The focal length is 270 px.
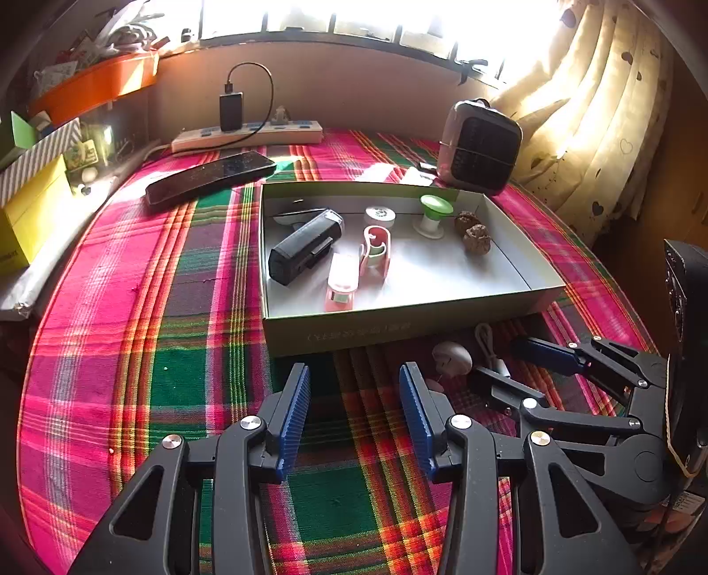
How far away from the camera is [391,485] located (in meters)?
0.11

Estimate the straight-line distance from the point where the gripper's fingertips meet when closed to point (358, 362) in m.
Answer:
0.03

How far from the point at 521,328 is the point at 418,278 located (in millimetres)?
99

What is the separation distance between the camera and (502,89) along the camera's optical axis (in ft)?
1.36

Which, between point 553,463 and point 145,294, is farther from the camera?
point 145,294

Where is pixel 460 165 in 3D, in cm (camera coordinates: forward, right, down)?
(32.5, 14.8, -18.7)

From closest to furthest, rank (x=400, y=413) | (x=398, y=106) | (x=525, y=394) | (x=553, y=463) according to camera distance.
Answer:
(x=553, y=463) → (x=525, y=394) → (x=400, y=413) → (x=398, y=106)

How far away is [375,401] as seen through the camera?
5.64 inches

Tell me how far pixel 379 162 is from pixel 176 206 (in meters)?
0.29

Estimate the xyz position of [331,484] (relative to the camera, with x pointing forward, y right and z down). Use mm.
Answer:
(111, -11, 89)

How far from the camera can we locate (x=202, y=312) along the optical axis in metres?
0.16

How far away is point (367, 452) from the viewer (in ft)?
0.41

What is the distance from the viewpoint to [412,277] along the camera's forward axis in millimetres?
210

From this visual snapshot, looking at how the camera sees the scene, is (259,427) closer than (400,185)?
Yes

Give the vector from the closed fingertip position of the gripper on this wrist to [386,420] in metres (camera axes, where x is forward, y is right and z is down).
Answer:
(0.006, 0.018, 0.030)

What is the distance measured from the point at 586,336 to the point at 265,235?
32.9cm

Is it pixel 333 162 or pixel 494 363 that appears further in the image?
pixel 333 162

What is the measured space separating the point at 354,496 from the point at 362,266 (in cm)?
14.6

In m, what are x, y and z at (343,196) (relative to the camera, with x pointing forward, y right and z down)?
(0.238, -0.010, -0.096)

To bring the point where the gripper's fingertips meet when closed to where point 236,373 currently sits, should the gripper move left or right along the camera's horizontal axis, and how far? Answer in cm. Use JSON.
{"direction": "left", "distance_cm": 6.6}

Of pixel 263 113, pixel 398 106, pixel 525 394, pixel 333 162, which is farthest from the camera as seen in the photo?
pixel 398 106

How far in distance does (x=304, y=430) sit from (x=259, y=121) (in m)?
0.58

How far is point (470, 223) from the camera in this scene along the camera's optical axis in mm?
250

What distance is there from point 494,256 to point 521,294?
9.6cm

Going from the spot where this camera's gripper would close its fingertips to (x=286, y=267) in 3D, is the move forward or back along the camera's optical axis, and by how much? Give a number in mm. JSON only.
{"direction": "forward", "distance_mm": 37}

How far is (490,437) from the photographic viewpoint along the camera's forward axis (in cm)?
6.5

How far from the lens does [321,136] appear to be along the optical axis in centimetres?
39.2
